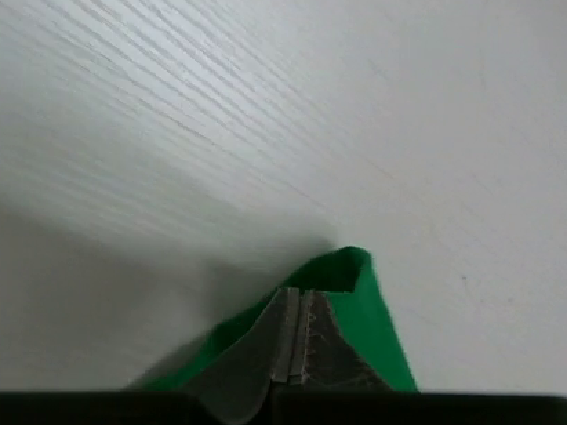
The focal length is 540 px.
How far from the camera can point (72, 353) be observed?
185 mm

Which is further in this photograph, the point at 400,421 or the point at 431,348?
the point at 431,348

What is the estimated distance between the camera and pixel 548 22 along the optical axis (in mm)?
237

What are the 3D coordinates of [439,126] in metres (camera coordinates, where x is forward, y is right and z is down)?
(0.225, 0.066, -0.036)

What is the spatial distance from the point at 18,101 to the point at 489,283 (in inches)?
8.33

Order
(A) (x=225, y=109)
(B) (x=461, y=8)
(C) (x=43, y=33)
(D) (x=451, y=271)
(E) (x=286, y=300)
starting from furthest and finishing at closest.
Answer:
1. (D) (x=451, y=271)
2. (B) (x=461, y=8)
3. (A) (x=225, y=109)
4. (C) (x=43, y=33)
5. (E) (x=286, y=300)

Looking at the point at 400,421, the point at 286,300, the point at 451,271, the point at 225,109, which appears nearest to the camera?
the point at 400,421

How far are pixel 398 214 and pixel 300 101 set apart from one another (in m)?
0.065

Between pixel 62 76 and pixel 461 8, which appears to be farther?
pixel 461 8

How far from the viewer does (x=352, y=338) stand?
0.745ft

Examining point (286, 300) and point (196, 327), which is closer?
point (286, 300)

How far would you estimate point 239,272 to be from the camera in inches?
8.01

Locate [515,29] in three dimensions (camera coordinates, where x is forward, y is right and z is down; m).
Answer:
(0.231, 0.100, -0.079)

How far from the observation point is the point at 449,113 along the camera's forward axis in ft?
0.741

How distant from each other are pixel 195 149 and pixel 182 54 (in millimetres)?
31

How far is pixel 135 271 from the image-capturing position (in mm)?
188

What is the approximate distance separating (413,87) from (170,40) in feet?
0.315

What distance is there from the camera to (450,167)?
23.2 centimetres

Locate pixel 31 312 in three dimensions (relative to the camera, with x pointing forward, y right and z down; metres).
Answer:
(0.177, -0.081, 0.032)

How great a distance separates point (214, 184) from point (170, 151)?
1.9 centimetres

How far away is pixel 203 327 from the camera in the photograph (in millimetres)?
203

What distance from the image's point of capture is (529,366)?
285 millimetres

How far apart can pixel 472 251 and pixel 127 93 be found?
16.6 centimetres
